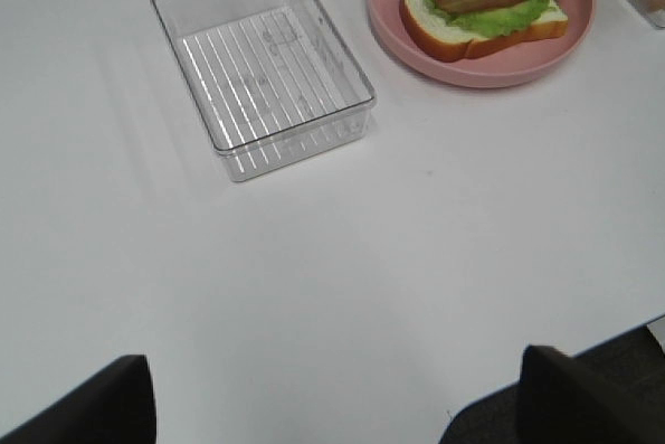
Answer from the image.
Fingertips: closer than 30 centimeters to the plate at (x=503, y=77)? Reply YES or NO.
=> NO
